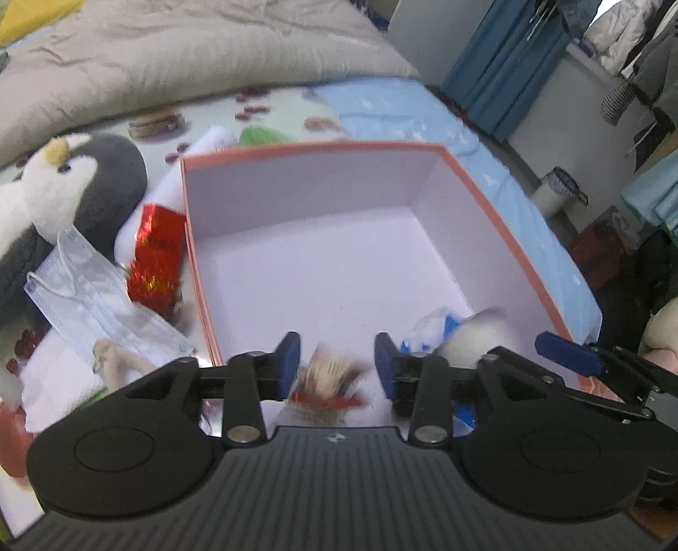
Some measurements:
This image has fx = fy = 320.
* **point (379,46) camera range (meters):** 0.745
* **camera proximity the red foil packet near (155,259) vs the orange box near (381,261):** red foil packet
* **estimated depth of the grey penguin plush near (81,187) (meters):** 0.214
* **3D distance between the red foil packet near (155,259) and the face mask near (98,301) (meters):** 0.074
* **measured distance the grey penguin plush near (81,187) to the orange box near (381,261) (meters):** 0.342
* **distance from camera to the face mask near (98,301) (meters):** 0.237
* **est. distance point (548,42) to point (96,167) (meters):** 2.190
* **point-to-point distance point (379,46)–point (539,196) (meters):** 1.463
